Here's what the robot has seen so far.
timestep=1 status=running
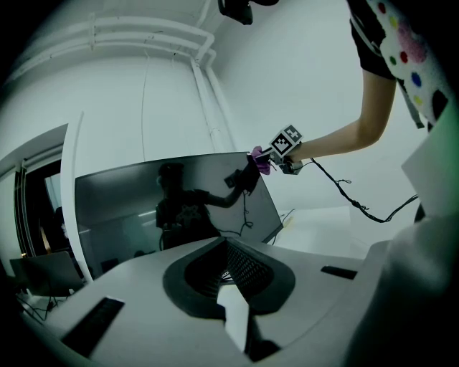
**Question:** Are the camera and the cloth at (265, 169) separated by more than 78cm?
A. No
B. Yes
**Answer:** A

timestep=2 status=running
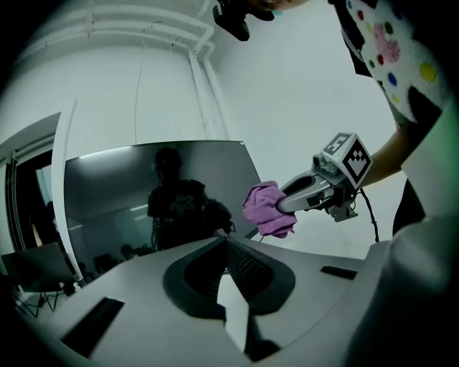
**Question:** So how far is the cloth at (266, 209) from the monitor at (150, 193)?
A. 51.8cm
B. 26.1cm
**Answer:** B

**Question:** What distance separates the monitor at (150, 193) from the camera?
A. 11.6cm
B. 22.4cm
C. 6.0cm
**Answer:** B

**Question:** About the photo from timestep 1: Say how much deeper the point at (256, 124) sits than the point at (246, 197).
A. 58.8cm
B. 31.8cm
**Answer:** A

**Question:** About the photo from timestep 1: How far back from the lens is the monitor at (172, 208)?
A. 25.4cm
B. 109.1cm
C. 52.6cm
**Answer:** A

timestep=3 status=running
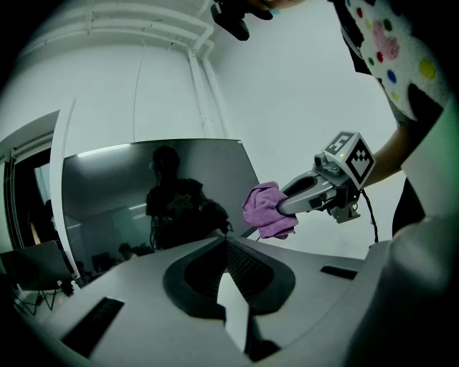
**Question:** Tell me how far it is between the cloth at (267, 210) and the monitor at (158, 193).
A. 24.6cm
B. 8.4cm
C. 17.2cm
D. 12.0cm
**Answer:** A

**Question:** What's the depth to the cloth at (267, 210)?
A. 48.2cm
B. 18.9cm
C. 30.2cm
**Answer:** B

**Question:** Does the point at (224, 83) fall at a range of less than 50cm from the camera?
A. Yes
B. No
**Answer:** B

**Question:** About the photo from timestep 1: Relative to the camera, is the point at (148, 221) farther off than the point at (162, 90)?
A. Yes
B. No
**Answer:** B

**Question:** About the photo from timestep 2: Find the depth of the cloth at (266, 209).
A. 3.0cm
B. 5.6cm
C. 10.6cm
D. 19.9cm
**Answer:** D

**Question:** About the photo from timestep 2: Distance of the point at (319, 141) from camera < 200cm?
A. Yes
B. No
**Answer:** A

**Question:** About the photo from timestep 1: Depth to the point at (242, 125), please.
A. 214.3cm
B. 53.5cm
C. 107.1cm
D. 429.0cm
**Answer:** C

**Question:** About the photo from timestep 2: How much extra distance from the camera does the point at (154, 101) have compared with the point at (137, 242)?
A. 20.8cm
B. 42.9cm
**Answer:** B

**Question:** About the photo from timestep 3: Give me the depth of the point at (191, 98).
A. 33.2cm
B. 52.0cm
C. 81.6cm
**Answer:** C

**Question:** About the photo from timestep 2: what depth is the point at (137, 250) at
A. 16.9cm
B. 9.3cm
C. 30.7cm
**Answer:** A

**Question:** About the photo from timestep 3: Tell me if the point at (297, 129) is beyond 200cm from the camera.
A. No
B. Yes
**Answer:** A

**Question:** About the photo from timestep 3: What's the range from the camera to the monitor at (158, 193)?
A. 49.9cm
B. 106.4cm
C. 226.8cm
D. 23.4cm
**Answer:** D

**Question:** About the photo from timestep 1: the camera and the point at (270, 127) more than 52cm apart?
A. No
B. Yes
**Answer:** B

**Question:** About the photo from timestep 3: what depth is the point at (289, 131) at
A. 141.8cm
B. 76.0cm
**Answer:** B

